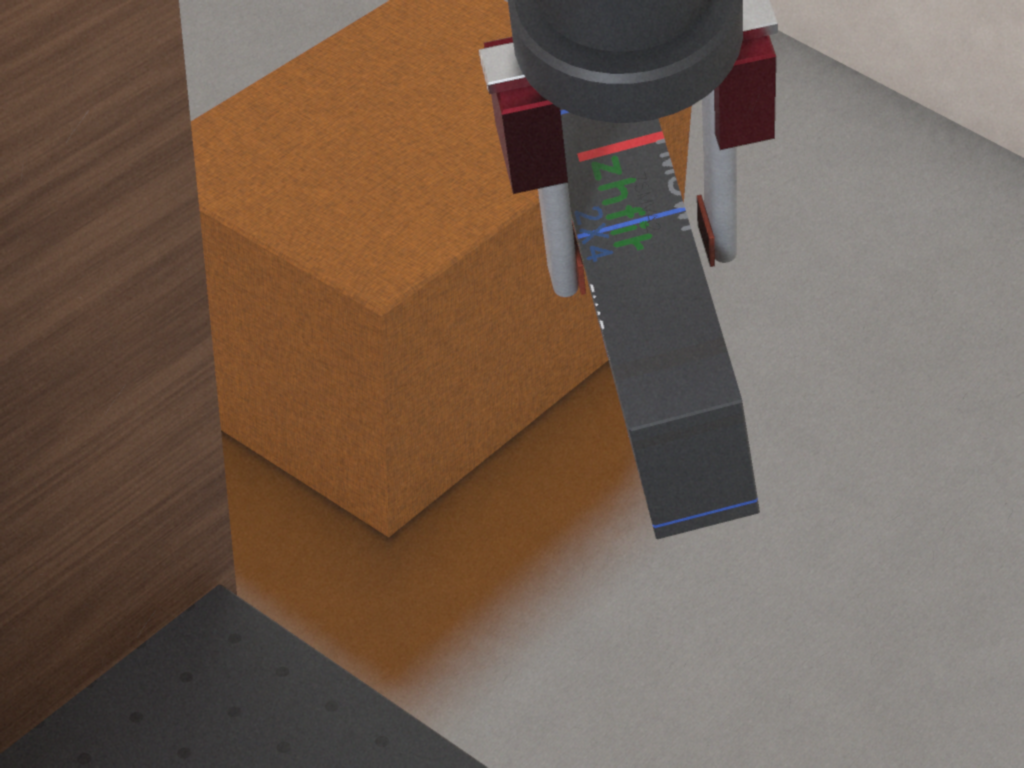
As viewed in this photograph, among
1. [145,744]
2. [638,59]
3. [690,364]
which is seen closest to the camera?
[638,59]

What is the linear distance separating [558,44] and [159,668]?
1.802 ft

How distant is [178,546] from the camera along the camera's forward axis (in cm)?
117.2

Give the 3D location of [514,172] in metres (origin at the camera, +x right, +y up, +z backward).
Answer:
(0.001, 0.072, -0.781)

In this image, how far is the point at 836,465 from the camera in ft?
8.699

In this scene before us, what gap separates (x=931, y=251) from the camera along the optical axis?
294.5 centimetres

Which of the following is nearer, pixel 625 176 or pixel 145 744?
pixel 625 176

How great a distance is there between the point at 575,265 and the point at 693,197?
2.193 meters

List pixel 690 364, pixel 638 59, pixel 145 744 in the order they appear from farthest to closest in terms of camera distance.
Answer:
pixel 145 744, pixel 690 364, pixel 638 59

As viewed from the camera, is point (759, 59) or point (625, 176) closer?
point (759, 59)

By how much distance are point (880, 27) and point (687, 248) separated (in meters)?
2.420

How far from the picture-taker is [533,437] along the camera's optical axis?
2679mm

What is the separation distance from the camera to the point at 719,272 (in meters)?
2.908

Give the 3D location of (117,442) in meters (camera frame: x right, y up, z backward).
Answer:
(-0.187, -0.028, -1.092)

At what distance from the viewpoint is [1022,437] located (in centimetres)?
269.1

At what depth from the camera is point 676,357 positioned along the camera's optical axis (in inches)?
31.92

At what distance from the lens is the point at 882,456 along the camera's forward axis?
266.4cm

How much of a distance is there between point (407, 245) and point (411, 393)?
0.160m

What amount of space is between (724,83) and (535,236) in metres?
1.742

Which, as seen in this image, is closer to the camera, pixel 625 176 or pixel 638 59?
pixel 638 59

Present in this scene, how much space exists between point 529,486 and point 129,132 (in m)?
1.647

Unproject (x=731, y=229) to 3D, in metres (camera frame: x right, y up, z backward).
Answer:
(0.081, 0.057, -0.846)

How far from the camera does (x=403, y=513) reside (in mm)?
2553
